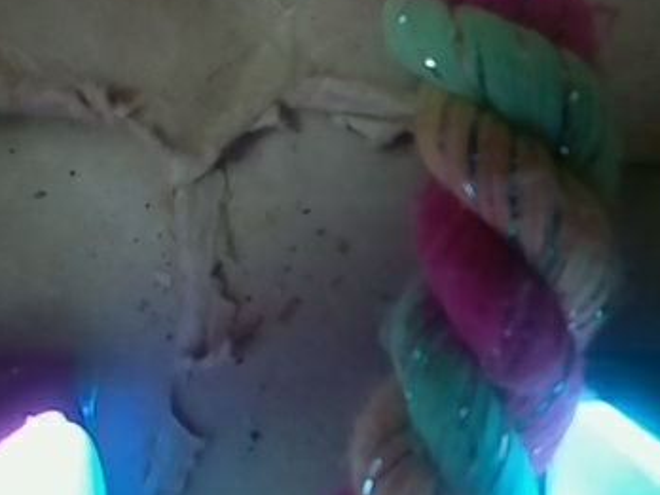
what is distance between the surface at [268, 141] and the surface at [105, 245]
[inches] Format: JSON
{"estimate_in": 0.9}
So how far is the surface at [270, 480] from the surface at [638, 323]? [inches] Format: JSON
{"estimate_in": 1.9}
For this image, determine the depth of the surface at [268, 141]. [inches] Format: JSON
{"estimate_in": 2.9}
depth from camera for the surface at [105, 245]
[inches] Format: JSON
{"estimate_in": 2.8}
the depth at the surface at [270, 480]? [inches] Format: JSON
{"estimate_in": 2.8}
how far between the surface at [118, 476] and the surface at [334, 376]
[inches] Format: JSON
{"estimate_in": 1.1}
